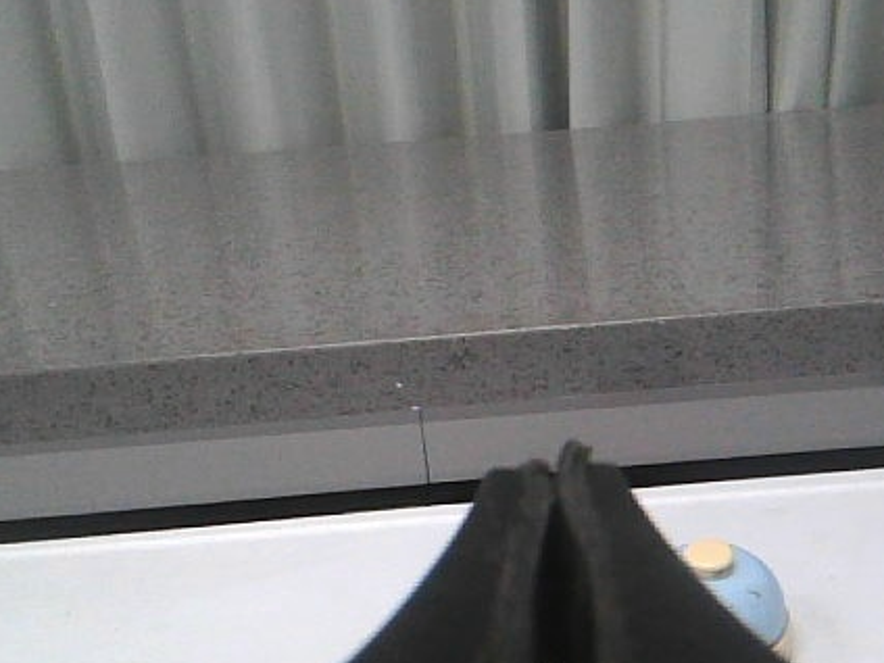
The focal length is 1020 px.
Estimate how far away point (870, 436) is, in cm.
54.6
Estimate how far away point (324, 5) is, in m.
1.121
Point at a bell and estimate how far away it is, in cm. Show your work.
Location: (749, 593)
Opposite edges: (696, 541), (788, 626)
Apparent size = sqrt((788 - 696)^2 + (626 - 541)^2) = 125 px
Real size: about 4.8 cm
Depth = focal length * real size / apparent size = 1020 * 4.8 / 125 = 39.2 cm
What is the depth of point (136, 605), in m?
0.481
